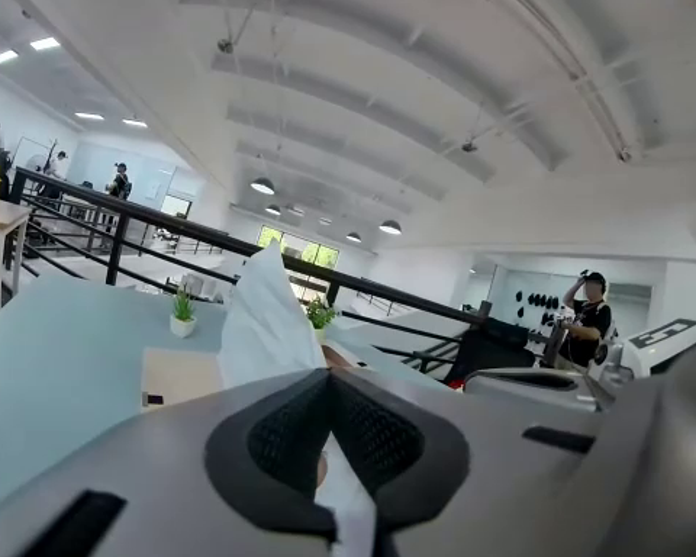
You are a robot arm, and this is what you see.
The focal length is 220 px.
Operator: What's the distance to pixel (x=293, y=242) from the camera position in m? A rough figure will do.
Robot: 6.9 m
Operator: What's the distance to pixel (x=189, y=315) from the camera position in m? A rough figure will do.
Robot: 0.5 m
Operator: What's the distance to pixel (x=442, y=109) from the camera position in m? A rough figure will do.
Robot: 2.7 m
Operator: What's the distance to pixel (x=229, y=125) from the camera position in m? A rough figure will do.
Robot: 4.2 m
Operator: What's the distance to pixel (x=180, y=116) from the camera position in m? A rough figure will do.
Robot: 2.5 m
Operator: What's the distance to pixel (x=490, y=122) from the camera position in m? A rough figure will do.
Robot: 2.6 m
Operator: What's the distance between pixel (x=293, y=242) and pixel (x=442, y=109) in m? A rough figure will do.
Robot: 5.5 m
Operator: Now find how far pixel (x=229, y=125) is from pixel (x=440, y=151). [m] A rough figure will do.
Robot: 4.8 m
